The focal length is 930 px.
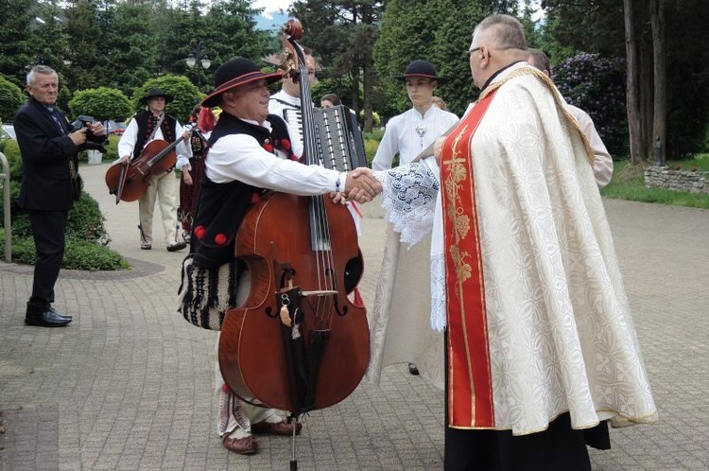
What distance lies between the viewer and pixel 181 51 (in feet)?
210

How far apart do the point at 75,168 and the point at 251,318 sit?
3.88 meters

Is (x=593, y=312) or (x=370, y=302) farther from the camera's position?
(x=370, y=302)

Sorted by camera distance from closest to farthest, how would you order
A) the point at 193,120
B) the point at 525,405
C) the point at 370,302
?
the point at 525,405, the point at 370,302, the point at 193,120

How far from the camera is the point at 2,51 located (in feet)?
165

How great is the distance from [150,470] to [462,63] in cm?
3703

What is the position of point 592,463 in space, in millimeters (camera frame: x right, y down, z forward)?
(1165, 1119, 4551)

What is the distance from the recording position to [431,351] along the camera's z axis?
4941 mm

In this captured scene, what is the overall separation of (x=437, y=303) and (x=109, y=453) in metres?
1.90

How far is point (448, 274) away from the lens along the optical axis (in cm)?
402

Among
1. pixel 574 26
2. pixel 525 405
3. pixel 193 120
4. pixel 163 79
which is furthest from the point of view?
pixel 163 79

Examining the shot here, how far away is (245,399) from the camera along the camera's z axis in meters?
4.35

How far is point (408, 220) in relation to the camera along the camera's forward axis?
465 cm

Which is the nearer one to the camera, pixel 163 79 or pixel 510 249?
pixel 510 249

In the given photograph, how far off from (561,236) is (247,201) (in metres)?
1.49

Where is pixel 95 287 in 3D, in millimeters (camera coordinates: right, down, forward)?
(-2671, 542, 9594)

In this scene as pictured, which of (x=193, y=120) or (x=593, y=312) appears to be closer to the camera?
(x=593, y=312)

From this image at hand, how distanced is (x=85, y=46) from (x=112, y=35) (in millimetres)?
2623

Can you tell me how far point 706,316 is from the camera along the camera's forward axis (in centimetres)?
818

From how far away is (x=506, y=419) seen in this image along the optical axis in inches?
147

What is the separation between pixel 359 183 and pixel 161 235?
11.0 metres

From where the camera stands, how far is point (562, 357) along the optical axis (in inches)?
146

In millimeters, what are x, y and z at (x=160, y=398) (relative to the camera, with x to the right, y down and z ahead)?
(-1199, 1007, 5734)
